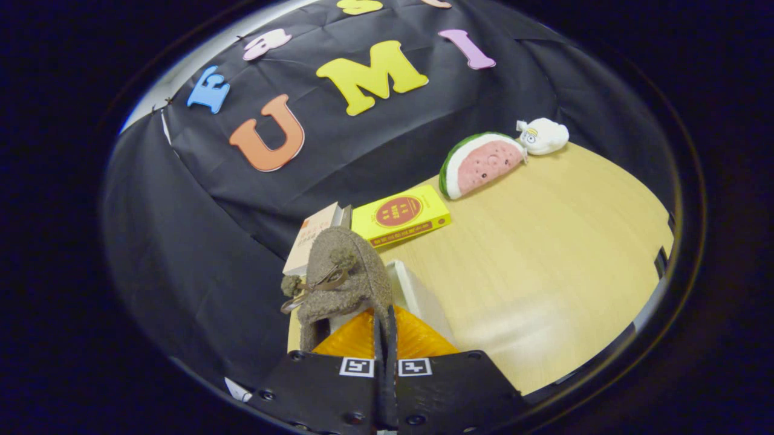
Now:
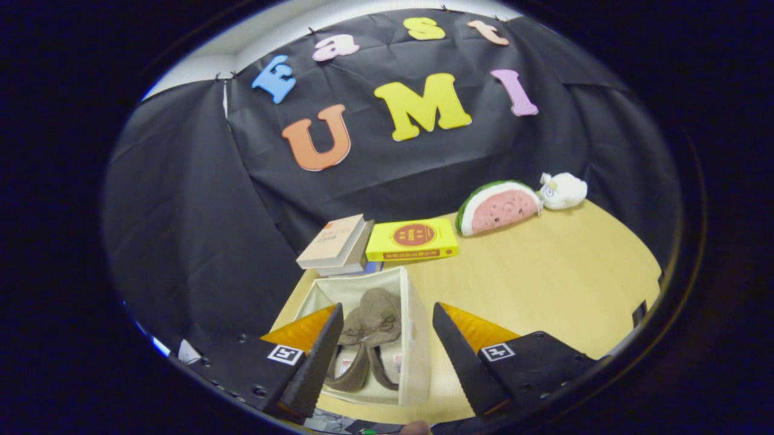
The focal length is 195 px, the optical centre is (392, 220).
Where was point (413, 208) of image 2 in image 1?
[390, 181]
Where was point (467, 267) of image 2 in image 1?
[468, 235]
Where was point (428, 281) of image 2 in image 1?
[428, 260]
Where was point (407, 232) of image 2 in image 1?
[390, 210]
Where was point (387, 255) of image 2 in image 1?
[375, 241]
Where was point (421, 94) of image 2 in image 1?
[367, 64]
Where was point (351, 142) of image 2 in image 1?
[303, 129]
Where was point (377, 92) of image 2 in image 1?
[319, 72]
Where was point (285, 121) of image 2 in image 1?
[228, 128]
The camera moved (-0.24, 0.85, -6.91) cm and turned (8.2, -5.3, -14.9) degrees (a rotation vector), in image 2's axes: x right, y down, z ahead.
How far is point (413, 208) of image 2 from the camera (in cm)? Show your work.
Match in image 1: (390, 181)
Lens distortion: small
With the camera's turn undone = (390, 181) rotated by (-8.2, 5.3, 14.9) degrees = (414, 212)
Disparity in y = 212 - 208 = 4 px, too small to triangulate
Estimated depth ≈ 90.1 cm
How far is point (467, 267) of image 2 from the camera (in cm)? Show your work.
Match in image 1: (468, 235)
Lens distortion: too large to triangulate
Estimated depth ≈ 47.6 cm
